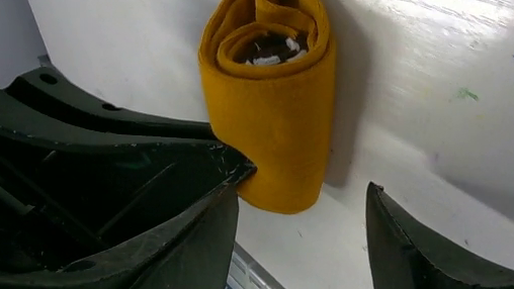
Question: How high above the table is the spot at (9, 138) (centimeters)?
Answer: 11.3 cm

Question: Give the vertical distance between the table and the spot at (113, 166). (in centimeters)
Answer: 8.3 cm

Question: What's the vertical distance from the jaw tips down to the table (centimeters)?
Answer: 4.5 cm

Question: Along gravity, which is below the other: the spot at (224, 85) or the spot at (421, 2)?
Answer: the spot at (421, 2)

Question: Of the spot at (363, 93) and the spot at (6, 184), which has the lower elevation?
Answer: the spot at (363, 93)

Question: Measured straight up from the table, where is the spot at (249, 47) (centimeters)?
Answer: 2.9 cm

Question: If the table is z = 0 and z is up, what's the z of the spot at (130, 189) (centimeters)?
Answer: 8.1 cm

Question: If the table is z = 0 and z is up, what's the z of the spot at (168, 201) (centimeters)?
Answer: 7.0 cm

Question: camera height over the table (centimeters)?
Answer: 12.3 cm

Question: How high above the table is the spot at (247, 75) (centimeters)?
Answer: 4.1 cm

